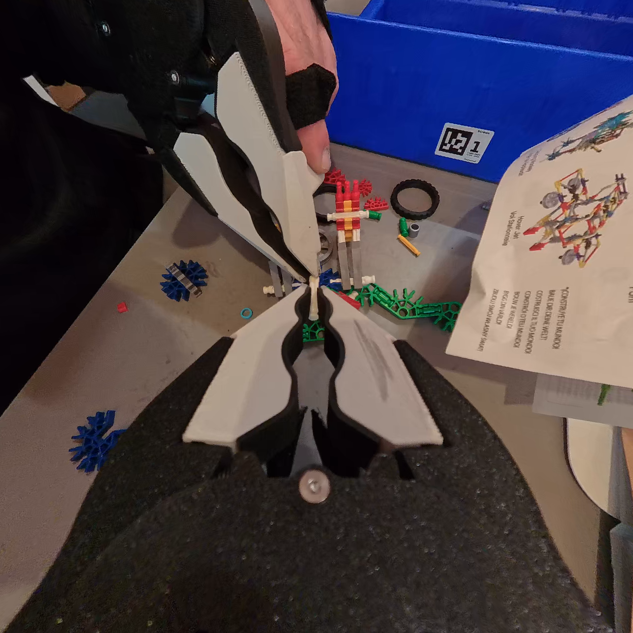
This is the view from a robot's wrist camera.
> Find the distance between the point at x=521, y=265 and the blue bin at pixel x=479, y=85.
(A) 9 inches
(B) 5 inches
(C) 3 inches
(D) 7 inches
(D) 7 inches
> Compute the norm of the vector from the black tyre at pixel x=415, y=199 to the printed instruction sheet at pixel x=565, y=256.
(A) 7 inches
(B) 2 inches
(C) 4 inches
(A) 7 inches
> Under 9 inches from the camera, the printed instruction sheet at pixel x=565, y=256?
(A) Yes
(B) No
(A) Yes
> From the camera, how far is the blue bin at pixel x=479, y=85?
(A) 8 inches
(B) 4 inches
(A) 8 inches
